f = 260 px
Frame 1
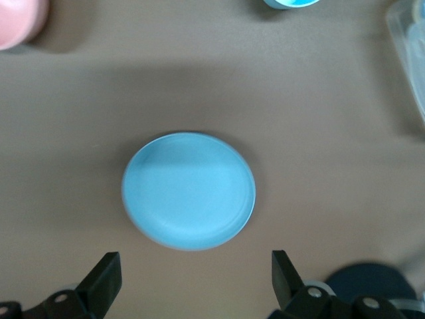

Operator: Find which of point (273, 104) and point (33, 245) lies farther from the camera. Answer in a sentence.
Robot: Point (33, 245) is deeper.
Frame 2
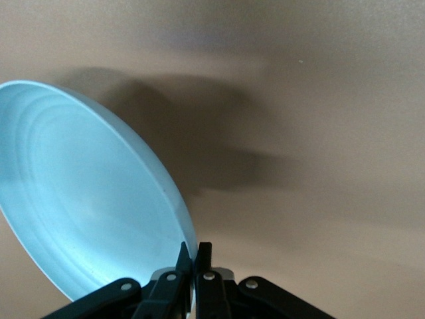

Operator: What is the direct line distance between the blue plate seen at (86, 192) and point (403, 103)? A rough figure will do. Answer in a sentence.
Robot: That's roughly 21 cm.
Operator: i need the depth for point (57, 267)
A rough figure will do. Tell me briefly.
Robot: About 22 cm.
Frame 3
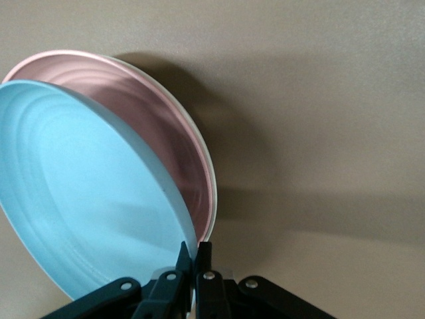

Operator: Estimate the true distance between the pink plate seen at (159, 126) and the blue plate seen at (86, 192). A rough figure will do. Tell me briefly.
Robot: 7 cm or so.
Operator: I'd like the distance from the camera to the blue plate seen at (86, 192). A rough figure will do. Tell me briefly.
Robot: Approximately 19 cm.
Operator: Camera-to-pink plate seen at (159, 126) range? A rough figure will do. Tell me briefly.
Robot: 19 cm from the camera.
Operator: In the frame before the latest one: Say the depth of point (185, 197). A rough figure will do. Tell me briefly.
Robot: Looks like 24 cm.
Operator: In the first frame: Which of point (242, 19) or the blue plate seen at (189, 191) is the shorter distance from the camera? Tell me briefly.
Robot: Looks like point (242, 19).
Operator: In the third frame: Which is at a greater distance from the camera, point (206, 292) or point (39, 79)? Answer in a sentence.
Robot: Point (39, 79), it's more distant.
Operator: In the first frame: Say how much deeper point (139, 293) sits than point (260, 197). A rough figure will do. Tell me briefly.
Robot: 9 cm more distance.
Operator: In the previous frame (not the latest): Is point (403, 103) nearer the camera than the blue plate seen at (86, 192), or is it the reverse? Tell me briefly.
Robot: Going with point (403, 103).
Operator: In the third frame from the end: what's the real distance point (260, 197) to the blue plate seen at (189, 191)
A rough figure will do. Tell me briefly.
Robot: Roughly 11 cm in a straight line.
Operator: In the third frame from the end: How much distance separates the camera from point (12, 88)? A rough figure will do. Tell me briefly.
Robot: Roughly 36 cm from the viewpoint.
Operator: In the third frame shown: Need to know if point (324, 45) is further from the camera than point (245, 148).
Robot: no
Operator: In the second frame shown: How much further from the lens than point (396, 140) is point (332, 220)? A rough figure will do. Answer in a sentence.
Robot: It's 4 cm farther away.
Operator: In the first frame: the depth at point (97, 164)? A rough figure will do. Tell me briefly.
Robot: About 40 cm from the camera.
